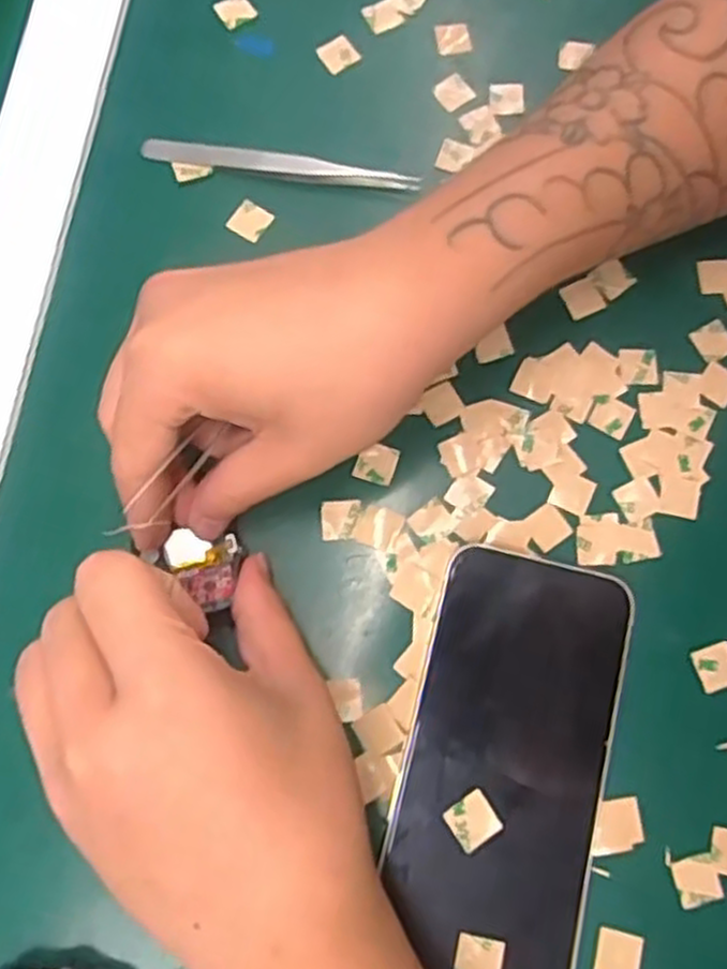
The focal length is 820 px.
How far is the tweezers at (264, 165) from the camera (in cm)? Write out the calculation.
Edge pixels: (140, 149), (423, 183)
Actual span parallel to the image plane: about 12.1 cm
Apparent span = sqrt((423 - 140)^2 + (183 - 149)^2) = 285 px
Depth = focal length * actual span / apparent span = 820 * 12.1 / 285 = 34.8 cm
